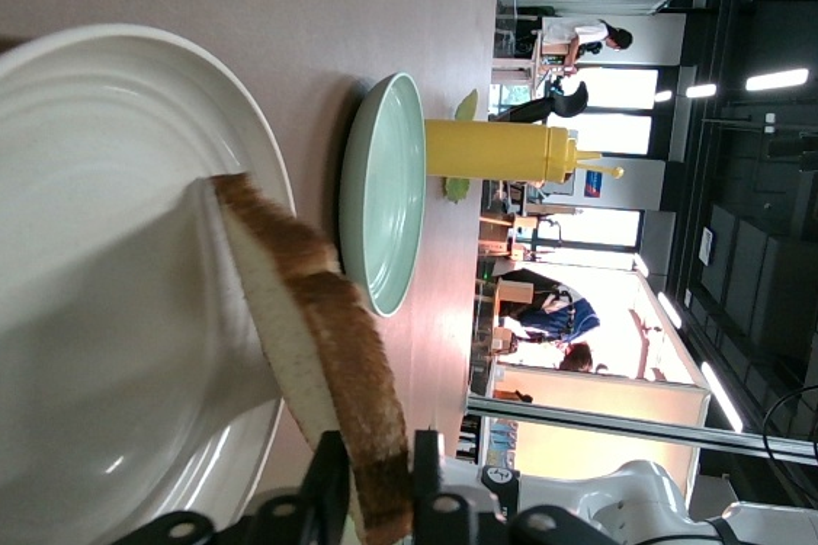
how far should the hand go to the side and up or down to be in front of the plate seen at (115, 400)
Use a full sentence.
Pointing the fingers straight at the plate seen at (115, 400) calls for a shift of 0.088 meters left and 0.012 meters up.

how far should the hand go to the side and up or down to be in front of the slice seen at (321, 345)
Use a full sentence.
Pointing the fingers straight at the slice seen at (321, 345) calls for a shift of 0.016 meters left and 0.038 meters up.

What advance is still needed to bring the fingertips level with the plate seen at (115, 400)? Use a full sentence.
The plate seen at (115, 400) lies ahead of the gripper tips, along the gripper axis, by 0.018 meters.

